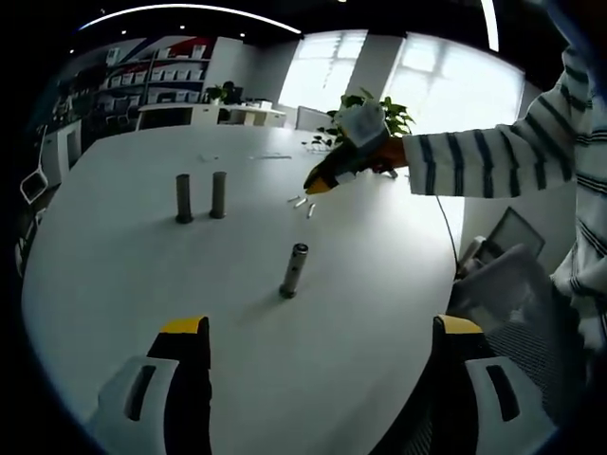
* **depth at point 443,300 (millimetres):** 263
* **estimated 3D distance, point 154,287 to point 297,81 (millimetres):** 4403
* **straight-line distance point 379,202 to point 377,151 (millimetres):** 230
* **depth of point 219,153 (millimetres):** 488
* **farther from camera (point 379,202 vs point 392,391):** point 379,202
* **sensor-to-point 297,81 distance (millimetres):** 3248
